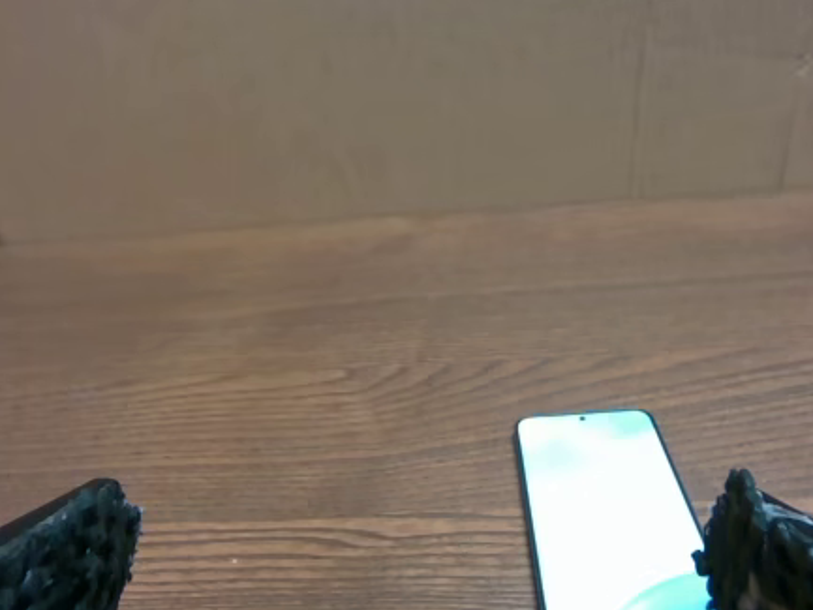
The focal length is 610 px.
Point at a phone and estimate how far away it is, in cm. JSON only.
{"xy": [613, 528], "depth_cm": 27.5}
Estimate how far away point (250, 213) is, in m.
0.63
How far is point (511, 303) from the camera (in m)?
0.46
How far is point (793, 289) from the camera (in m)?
0.44
